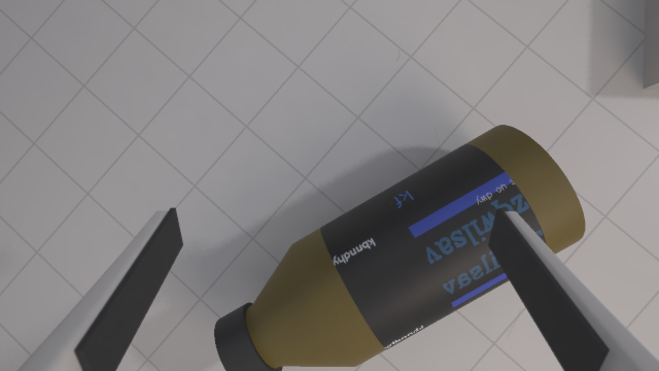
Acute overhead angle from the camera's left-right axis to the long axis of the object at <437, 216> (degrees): 30
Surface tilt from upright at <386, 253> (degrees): 73
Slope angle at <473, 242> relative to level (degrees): 5
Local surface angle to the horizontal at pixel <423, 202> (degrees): 38
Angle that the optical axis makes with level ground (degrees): 85
